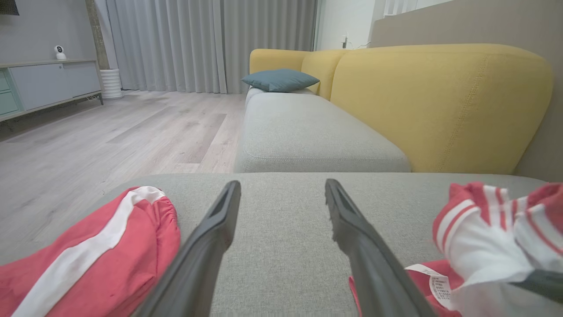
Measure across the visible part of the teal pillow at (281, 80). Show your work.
True size ~ 65.5 cm
Edge pixels: (241, 80), (319, 80)
Apparent size = 319 - 241 = 78 px
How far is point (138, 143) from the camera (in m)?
1.499
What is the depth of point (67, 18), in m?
2.204
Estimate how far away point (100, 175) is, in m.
1.103
